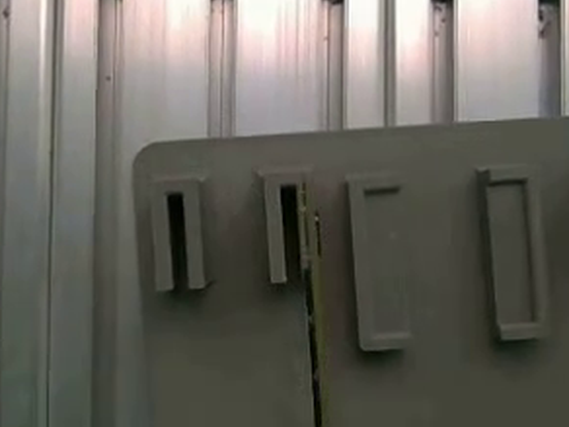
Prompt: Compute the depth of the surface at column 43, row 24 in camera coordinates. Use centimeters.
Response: Its depth is about 27.3 centimeters.

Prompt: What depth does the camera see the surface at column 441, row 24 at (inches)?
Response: Maybe 11.1 inches.

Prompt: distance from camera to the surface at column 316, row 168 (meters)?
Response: It's about 0.267 meters away.

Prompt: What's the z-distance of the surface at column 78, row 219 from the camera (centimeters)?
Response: Approximately 27.3 centimeters.

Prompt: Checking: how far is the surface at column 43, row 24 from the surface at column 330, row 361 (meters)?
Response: Estimated: 0.156 meters.

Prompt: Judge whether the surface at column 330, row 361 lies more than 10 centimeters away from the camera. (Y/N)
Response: Y

